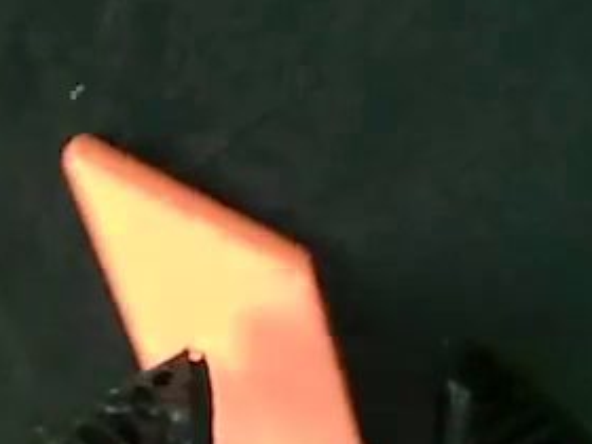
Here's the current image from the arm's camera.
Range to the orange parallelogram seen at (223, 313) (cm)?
13.9
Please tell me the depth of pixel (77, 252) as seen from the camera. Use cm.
13.7
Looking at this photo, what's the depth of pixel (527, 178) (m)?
0.136
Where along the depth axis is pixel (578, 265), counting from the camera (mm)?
141
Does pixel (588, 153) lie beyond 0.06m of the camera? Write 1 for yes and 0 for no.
1
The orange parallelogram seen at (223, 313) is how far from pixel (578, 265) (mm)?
53
